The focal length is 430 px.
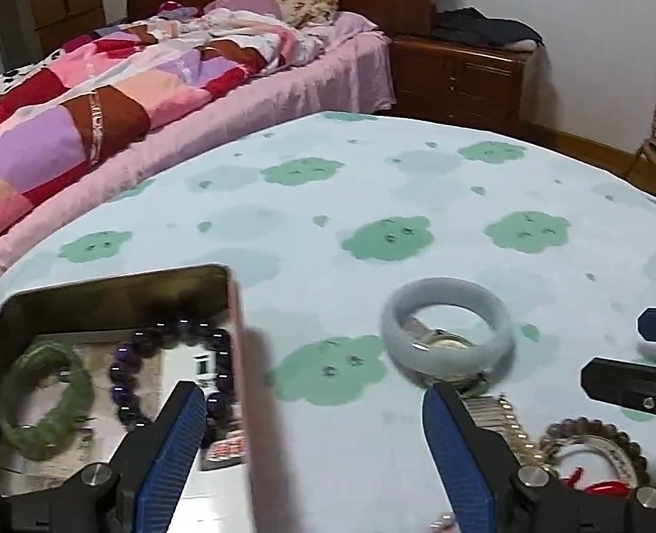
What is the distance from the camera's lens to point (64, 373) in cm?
21.7

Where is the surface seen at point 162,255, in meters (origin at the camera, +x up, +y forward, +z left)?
(0.009, 0.302, 0.122)

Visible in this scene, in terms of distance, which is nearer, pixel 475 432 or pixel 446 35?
pixel 475 432

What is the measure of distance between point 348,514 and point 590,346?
16.4 centimetres

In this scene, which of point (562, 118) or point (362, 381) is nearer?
point (362, 381)

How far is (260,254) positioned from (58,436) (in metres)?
0.179

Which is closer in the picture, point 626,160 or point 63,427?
point 63,427

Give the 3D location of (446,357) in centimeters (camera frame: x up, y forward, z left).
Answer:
(-4.4, 20.1, -5.8)

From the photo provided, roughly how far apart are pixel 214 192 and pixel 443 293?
21.6 cm

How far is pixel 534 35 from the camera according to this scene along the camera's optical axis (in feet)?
4.494

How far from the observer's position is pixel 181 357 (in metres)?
0.230

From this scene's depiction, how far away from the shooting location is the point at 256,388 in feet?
0.709

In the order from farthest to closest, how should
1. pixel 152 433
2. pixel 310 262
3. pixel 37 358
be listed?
pixel 310 262 → pixel 37 358 → pixel 152 433

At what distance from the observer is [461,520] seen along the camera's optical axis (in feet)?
0.259

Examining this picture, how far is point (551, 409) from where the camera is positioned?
189 millimetres

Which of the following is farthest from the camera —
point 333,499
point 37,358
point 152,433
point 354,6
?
point 354,6

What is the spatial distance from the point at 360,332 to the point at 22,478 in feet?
0.672

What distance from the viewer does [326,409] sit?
0.204 metres

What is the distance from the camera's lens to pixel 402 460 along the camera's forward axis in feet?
0.587

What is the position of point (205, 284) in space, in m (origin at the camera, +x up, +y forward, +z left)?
(-0.010, 0.230, 0.067)

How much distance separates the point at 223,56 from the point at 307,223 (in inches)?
41.32

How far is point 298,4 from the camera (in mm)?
1473

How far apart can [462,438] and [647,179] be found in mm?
1213
